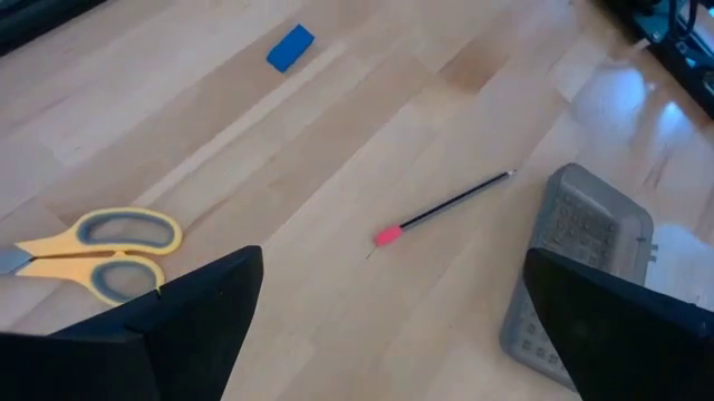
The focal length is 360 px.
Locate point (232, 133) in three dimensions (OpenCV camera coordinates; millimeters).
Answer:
(-111, -62, 314)

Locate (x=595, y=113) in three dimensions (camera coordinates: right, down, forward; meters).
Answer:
(0.301, -0.117, 0.458)

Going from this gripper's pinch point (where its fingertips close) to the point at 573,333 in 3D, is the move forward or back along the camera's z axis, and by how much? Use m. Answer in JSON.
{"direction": "back", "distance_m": 0.025}

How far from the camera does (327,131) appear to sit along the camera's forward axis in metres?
0.341

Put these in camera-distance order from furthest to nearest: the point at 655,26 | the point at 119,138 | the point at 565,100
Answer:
the point at 655,26, the point at 565,100, the point at 119,138

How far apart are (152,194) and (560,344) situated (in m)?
0.294

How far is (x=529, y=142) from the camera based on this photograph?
1.359 ft

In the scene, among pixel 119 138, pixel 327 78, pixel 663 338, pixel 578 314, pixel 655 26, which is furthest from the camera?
pixel 655 26

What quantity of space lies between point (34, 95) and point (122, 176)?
88mm

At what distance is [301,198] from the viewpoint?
321 mm

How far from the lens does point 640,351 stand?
2.64 inches

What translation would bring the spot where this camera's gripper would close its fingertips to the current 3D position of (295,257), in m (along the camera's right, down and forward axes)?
(-0.066, 0.027, 0.199)

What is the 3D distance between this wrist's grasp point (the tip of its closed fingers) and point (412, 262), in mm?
236

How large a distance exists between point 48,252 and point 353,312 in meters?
0.231

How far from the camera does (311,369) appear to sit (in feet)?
0.966

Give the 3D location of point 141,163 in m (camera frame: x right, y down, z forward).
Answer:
(-0.175, -0.033, 0.287)

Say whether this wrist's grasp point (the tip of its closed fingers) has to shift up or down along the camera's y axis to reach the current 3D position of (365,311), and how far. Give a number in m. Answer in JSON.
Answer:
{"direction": "down", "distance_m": 0.075}

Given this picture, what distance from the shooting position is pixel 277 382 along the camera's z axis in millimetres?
285

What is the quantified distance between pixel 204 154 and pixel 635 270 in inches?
18.19

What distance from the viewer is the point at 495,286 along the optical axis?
36.2cm

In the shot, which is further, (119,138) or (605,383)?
(119,138)

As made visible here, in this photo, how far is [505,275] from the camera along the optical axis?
0.367 metres

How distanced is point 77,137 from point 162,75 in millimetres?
82

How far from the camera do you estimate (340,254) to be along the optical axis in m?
0.321

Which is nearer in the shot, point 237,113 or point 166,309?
point 166,309

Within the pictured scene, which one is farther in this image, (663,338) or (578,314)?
(578,314)

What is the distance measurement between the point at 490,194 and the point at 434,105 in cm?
11.2
